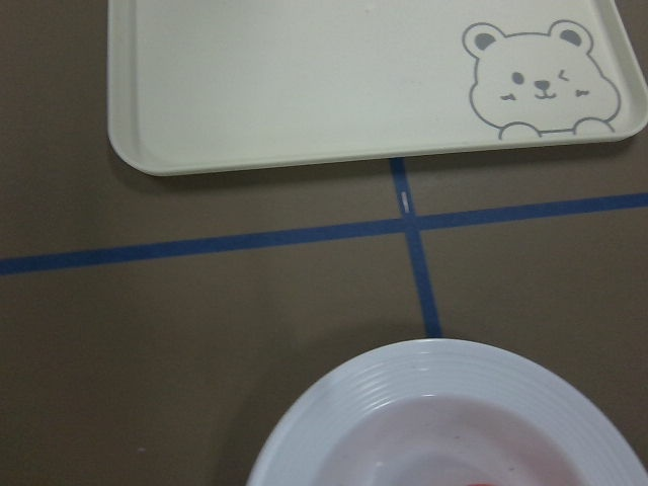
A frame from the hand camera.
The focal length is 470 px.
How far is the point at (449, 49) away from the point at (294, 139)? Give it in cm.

About 13.9 cm

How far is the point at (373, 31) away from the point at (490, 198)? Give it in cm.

About 15.3 cm

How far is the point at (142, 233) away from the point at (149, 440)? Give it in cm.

About 12.4 cm

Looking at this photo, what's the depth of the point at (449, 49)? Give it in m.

About 0.350 m

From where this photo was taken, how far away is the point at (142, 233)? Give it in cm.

About 29.9 cm

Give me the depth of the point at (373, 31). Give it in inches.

About 13.8 in

